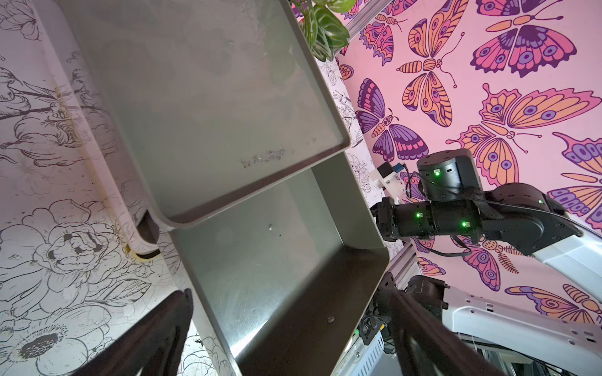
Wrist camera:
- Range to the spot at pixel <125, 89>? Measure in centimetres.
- Approximately 10.6 centimeters
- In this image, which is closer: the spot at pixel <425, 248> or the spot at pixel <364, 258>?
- The spot at pixel <364, 258>
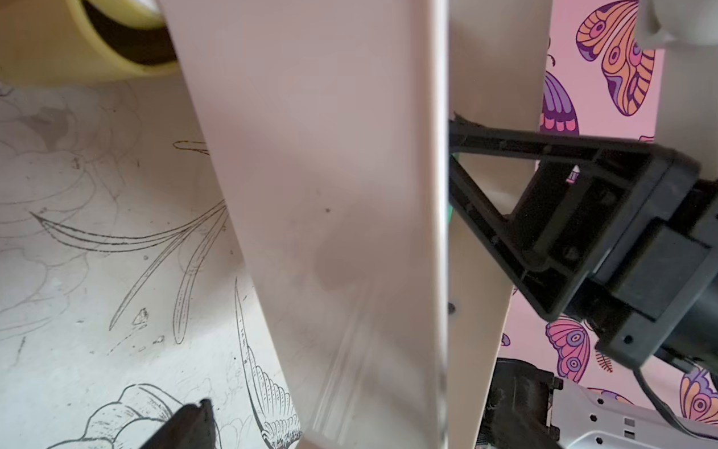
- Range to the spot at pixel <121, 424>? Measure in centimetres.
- Approximately 15.4 centimeters
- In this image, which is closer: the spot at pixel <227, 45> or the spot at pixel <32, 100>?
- The spot at pixel <227, 45>
